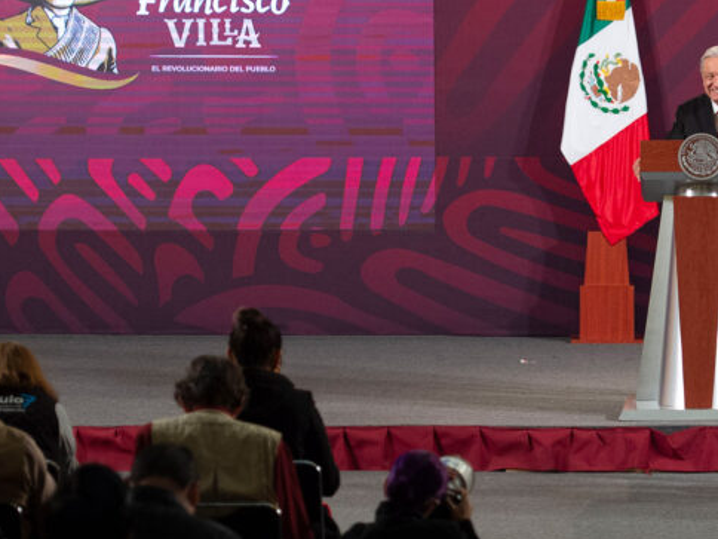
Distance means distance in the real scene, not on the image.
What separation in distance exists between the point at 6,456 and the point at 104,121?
40.3ft

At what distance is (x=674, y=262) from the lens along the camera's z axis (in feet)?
39.9

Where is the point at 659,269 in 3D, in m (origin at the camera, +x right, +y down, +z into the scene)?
(1.15, 0.00, 12.30)

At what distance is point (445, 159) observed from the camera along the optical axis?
19.2 meters

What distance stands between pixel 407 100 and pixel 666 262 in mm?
6904

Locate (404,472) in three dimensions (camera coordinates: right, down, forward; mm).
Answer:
(88, 393, 6198)

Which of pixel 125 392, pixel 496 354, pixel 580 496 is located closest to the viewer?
pixel 580 496

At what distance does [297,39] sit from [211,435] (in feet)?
39.6

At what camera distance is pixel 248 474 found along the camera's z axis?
6.97m

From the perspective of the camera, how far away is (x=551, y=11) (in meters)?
19.0

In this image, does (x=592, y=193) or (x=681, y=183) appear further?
(x=592, y=193)

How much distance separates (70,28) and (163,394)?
16.4 ft

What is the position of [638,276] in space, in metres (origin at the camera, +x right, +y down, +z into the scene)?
(1.67, 0.04, 19.11)

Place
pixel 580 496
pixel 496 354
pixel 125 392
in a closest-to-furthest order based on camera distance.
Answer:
pixel 580 496
pixel 125 392
pixel 496 354

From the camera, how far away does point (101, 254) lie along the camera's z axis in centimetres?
1928

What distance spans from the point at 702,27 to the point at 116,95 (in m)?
3.48

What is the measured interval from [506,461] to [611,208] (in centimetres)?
654

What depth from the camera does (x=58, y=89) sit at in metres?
19.0

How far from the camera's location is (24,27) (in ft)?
62.3

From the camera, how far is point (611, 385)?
14812mm

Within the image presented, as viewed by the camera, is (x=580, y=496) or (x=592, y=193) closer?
(x=580, y=496)

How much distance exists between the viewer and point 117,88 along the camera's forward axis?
749 inches

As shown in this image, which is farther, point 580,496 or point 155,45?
point 155,45
